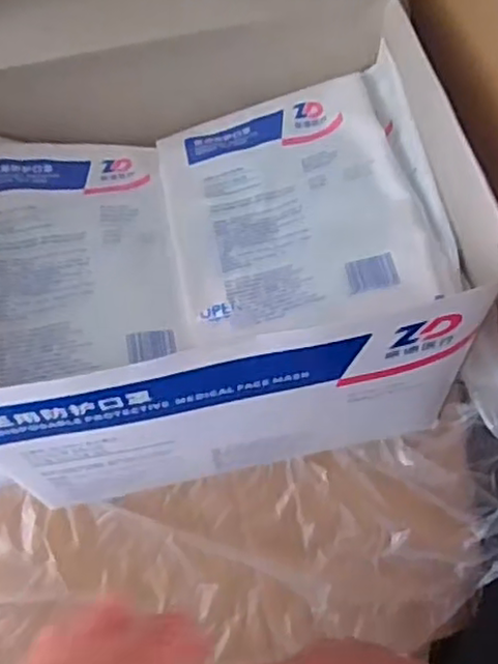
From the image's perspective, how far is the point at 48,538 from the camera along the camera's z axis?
0.45 m

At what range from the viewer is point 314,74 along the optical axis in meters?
0.43

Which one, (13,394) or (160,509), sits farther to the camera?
(160,509)

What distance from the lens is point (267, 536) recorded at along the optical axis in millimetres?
479

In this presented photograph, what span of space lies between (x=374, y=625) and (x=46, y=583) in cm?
23.3

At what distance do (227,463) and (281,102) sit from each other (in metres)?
0.22

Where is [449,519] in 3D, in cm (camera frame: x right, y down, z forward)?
(13.8, 12.9, 48.0)

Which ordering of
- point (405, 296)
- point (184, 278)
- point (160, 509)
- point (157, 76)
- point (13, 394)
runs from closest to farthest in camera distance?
point (13, 394), point (405, 296), point (184, 278), point (157, 76), point (160, 509)

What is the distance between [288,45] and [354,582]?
0.36 m

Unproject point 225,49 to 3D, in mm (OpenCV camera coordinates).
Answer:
(-14, -171, 429)

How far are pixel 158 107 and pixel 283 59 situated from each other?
8.1cm

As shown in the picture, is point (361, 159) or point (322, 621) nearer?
point (361, 159)

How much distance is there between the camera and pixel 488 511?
0.49m

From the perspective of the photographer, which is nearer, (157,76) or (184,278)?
(184,278)

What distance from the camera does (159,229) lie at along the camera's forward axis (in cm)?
39.5

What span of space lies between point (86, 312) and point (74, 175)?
9.4 centimetres

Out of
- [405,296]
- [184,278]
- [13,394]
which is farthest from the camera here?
[184,278]

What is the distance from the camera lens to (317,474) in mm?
469

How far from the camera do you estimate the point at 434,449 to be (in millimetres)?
484

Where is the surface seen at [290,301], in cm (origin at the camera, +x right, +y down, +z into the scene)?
(2.1, -1.5, 35.5)

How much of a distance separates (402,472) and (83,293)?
9.48 inches

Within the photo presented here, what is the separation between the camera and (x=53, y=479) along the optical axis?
15.51 inches

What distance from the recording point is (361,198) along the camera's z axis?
0.38 m
